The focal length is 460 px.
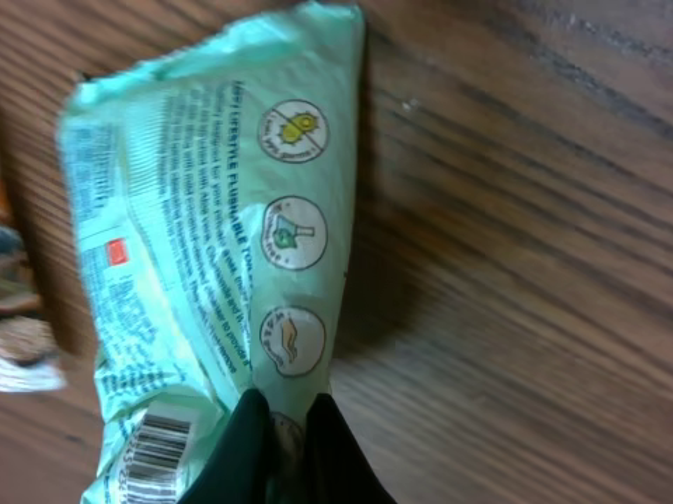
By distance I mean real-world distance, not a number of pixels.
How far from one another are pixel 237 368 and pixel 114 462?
3.5 centimetres

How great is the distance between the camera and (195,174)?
0.090m

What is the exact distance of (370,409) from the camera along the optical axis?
13.4cm

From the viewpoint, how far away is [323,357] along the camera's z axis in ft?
0.269

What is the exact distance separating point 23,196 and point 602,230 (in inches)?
6.30

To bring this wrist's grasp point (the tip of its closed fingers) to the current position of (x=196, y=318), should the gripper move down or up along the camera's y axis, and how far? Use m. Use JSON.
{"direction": "up", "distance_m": 0.021}

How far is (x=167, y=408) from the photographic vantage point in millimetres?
96

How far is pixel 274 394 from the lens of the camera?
0.079 metres

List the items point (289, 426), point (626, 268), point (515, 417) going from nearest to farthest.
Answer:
1. point (289, 426)
2. point (626, 268)
3. point (515, 417)

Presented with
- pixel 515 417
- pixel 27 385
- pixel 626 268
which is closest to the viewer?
pixel 626 268

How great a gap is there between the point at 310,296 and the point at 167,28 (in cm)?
7.5

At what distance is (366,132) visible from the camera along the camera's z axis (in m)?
0.105

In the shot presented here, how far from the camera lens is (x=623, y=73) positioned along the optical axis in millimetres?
90

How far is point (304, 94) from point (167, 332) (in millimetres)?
57

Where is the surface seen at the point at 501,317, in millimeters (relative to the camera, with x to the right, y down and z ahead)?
(40, 16, 114)

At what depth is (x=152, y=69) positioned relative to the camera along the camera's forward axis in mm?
101

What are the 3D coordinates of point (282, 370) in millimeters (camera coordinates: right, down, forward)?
(-10, 21, 80)

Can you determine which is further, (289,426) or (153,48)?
(153,48)

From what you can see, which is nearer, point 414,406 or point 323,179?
point 323,179

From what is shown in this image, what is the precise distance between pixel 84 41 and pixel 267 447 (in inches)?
4.29

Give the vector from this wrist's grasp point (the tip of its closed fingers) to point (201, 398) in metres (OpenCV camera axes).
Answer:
(-0.022, -0.003, 0.001)

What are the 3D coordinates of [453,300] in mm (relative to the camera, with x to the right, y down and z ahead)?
(29, 12, 115)

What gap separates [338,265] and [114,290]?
0.054 metres

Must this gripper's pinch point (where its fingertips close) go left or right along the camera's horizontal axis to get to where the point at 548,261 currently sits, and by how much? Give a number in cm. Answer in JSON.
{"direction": "right", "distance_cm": 5.5}

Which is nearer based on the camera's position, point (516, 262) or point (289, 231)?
point (289, 231)

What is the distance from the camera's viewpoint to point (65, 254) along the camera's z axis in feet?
0.460

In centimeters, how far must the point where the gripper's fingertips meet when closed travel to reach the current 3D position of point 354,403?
4.3
